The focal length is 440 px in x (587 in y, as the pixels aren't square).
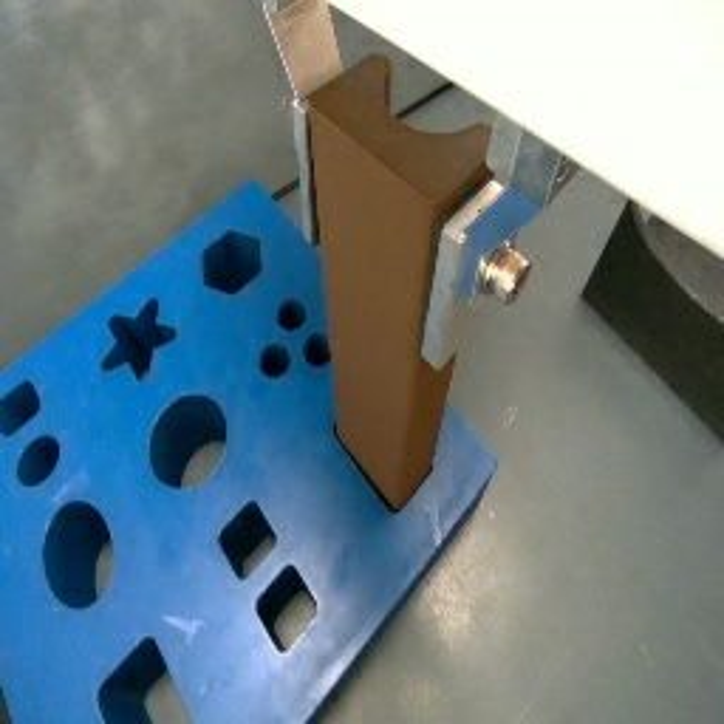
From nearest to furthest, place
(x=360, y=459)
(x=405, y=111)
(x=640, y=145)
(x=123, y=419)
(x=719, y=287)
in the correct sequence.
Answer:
1. (x=640, y=145)
2. (x=360, y=459)
3. (x=123, y=419)
4. (x=719, y=287)
5. (x=405, y=111)

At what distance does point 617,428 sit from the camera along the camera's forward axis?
0.295m

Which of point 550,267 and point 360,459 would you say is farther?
point 550,267

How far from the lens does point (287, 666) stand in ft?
0.653

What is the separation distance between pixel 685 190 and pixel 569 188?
36.7 cm

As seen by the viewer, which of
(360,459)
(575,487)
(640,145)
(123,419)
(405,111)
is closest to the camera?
(640,145)

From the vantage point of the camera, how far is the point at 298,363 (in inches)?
10.31

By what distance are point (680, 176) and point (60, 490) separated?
0.275 m

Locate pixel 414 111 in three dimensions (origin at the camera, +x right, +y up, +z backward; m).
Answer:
(0.059, 0.185, -0.430)

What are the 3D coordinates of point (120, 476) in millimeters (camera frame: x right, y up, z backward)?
(-126, -45, -237)

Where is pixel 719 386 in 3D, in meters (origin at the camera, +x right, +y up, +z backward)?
(0.231, -0.010, -0.277)

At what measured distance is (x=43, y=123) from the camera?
306 mm

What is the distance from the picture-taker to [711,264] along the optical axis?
1.084ft

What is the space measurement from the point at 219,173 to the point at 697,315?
0.345 meters

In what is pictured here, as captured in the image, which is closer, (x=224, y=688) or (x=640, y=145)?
(x=640, y=145)

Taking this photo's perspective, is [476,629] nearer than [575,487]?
Yes

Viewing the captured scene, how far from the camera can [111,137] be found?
0.324 metres

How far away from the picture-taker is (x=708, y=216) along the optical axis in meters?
0.062

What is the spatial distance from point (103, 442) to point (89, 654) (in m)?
0.082

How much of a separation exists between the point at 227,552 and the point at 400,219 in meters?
0.174

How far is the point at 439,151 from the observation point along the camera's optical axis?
0.383 ft

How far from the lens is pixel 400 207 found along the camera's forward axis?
0.116 meters

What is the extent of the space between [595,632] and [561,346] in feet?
0.475
